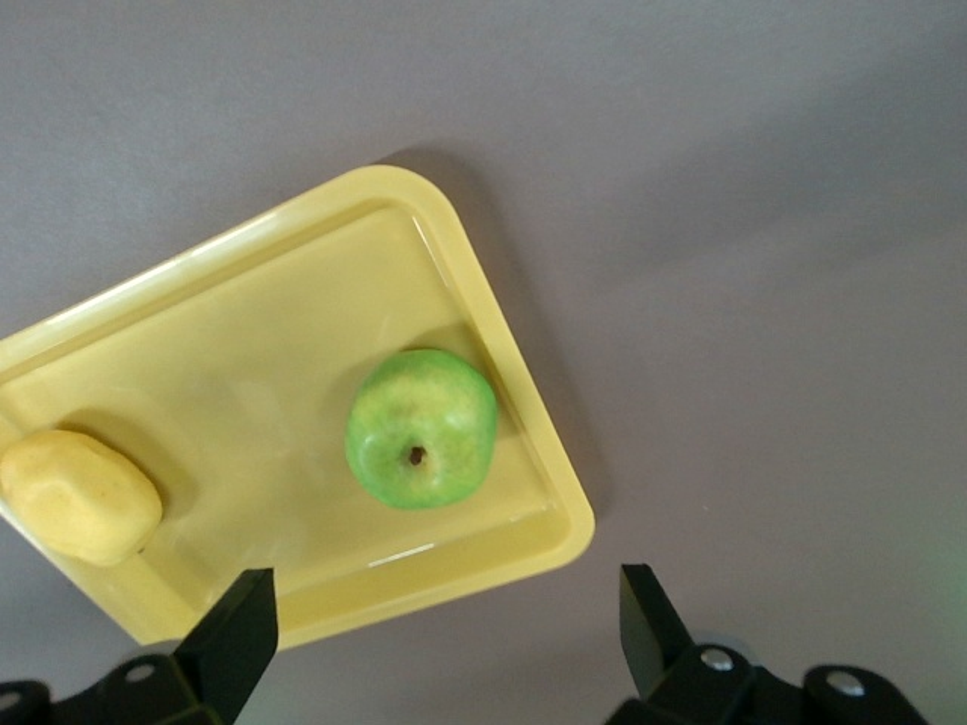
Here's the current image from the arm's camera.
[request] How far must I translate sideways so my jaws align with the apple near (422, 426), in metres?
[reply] 0.018 metres left
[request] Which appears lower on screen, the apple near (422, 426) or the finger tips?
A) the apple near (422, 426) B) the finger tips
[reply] B
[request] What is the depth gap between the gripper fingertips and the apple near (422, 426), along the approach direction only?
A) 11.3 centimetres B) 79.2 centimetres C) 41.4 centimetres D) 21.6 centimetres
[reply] A
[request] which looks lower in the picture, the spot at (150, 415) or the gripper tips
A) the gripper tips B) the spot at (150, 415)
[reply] A
